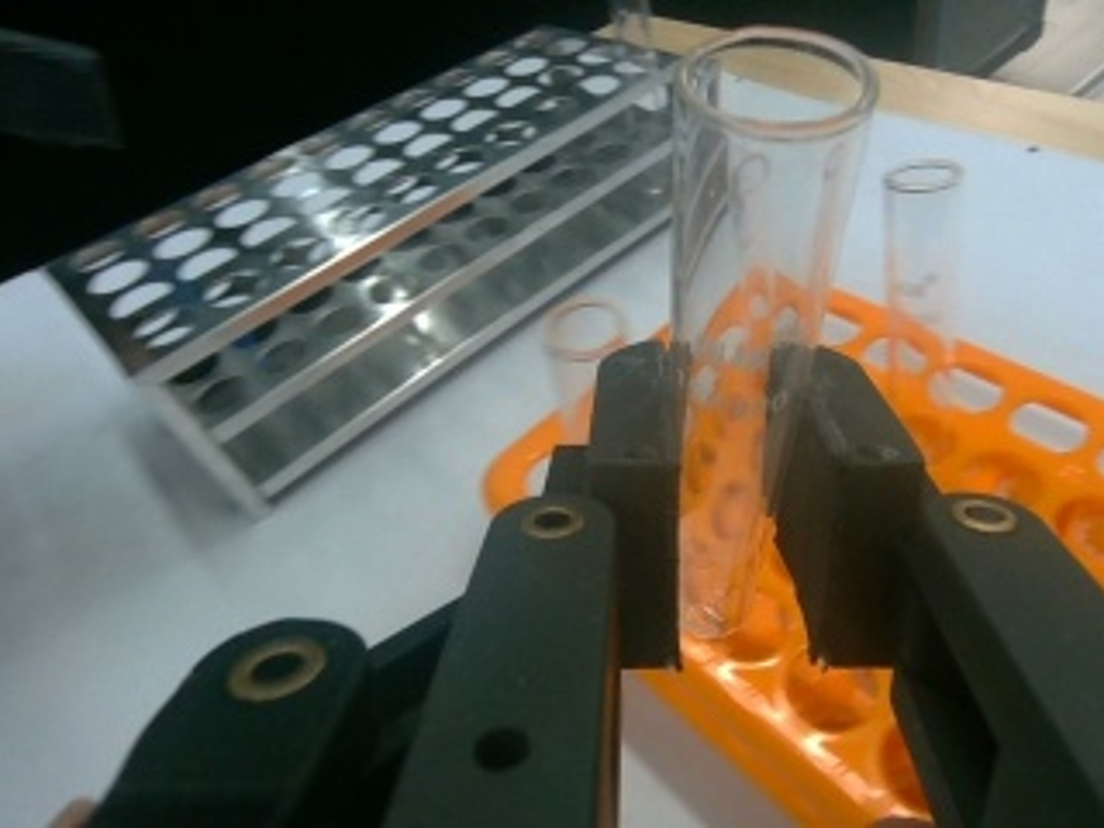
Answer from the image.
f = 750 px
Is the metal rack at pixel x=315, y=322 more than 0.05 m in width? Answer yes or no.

Yes.

